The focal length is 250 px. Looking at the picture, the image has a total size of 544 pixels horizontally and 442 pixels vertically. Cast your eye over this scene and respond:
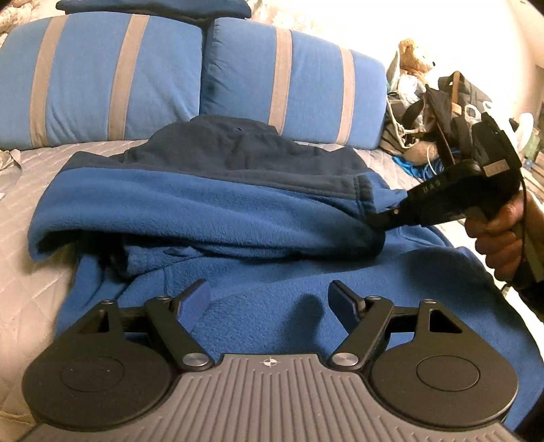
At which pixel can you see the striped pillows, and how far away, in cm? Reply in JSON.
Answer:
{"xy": [102, 78], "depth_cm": 36.2}

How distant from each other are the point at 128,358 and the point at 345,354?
0.199 feet

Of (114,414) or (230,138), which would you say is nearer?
(114,414)

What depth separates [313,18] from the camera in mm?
581

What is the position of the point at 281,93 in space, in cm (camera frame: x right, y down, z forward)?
(3.0, -32.4, 55.2)

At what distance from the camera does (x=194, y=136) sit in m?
0.398

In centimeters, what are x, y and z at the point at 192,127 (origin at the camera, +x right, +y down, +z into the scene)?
(-13.4, -17.5, 40.7)

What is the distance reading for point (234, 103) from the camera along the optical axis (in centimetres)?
52.8

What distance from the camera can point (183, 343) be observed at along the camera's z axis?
6.7cm

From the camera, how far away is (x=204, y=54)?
1.574 ft

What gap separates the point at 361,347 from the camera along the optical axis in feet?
0.213

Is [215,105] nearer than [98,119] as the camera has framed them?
No

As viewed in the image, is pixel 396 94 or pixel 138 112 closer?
pixel 138 112

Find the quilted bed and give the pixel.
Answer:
(35, 306)

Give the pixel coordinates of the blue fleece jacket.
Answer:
(218, 210)

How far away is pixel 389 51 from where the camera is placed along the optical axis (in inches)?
28.48

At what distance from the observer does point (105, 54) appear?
345 mm

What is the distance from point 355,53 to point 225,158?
56.0 cm

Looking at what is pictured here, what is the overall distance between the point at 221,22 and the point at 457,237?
70.7cm

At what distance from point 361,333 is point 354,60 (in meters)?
0.770
